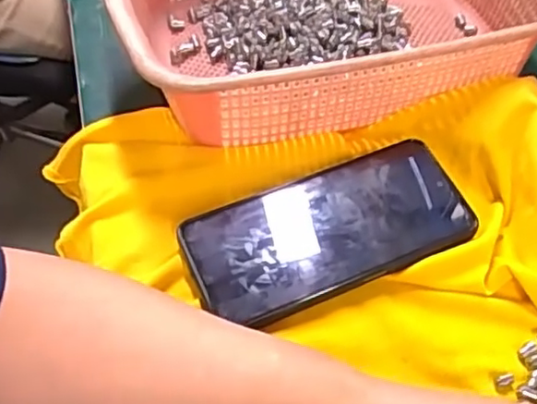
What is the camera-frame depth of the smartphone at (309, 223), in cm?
34.6
